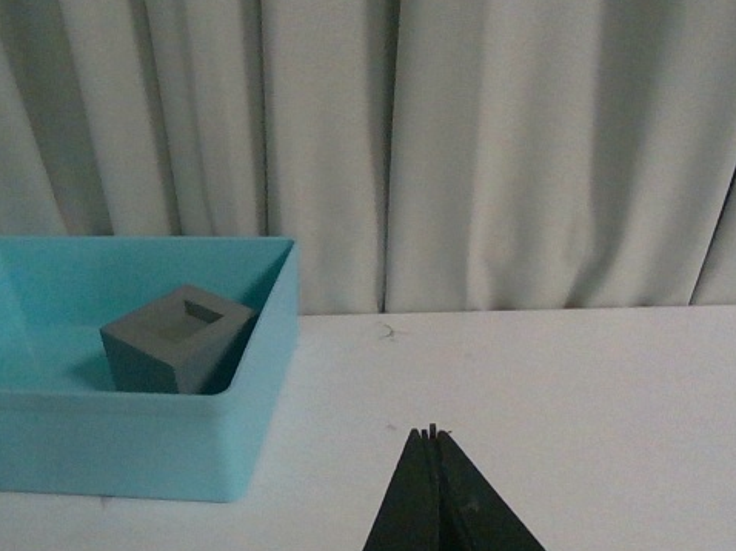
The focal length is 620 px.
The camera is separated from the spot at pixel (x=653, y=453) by 47.0 cm.
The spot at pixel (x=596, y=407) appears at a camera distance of 51.7 cm.
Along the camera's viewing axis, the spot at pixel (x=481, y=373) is 56.2 cm out.
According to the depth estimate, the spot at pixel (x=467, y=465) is 8.7 cm from the camera.
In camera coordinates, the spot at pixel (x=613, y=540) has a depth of 39.9 cm.
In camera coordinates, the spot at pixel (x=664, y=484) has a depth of 44.2 cm.
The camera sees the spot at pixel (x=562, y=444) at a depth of 47.9 cm.
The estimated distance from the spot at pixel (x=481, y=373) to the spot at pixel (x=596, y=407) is 10.3 cm.
